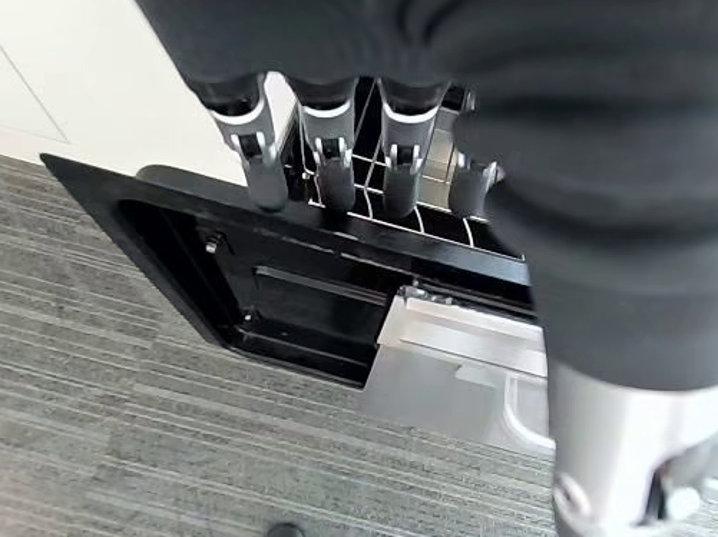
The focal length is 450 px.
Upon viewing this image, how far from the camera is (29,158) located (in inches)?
34.49

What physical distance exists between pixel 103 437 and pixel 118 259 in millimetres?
294

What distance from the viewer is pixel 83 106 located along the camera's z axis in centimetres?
68.7

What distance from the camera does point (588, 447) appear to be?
0.07m

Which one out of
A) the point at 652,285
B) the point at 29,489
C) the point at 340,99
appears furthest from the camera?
the point at 29,489

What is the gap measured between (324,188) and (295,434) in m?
0.59

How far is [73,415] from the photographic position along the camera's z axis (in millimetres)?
685

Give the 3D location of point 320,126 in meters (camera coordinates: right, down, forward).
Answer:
(-0.013, -0.046, 0.150)

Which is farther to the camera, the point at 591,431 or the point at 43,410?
the point at 43,410

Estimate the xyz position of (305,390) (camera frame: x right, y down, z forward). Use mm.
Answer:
(-87, 196, 707)

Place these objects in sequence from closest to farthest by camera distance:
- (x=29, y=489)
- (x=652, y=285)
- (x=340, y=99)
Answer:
(x=652, y=285) < (x=340, y=99) < (x=29, y=489)

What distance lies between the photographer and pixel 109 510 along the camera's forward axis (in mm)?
630

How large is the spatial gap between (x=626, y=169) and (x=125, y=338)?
81.0 cm

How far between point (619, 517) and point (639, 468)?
17 mm

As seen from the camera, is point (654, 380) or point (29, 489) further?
point (29, 489)

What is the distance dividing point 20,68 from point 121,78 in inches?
6.21

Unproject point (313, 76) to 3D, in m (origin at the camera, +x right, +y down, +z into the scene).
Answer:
(-0.008, -0.032, 0.079)

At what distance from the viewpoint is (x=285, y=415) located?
0.69 m

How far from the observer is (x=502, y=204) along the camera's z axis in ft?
0.20

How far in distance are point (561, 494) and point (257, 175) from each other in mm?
132

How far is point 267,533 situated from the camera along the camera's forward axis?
0.62 meters

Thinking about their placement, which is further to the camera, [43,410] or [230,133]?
[43,410]

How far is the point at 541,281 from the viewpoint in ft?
0.20
